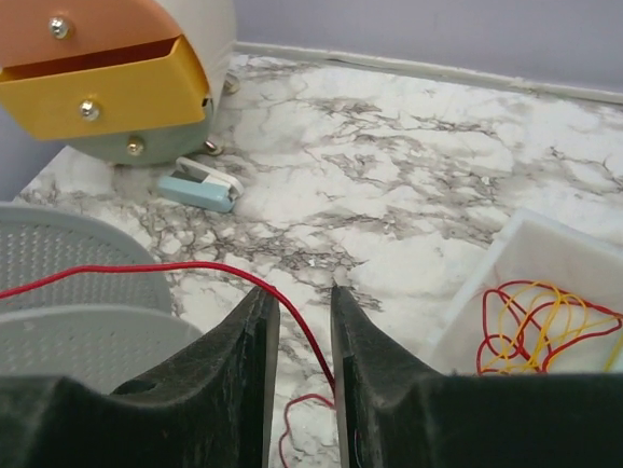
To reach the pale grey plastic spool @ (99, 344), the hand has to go left.
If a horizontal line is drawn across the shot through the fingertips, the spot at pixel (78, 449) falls below it.
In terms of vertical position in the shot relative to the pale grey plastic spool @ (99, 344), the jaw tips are further up.
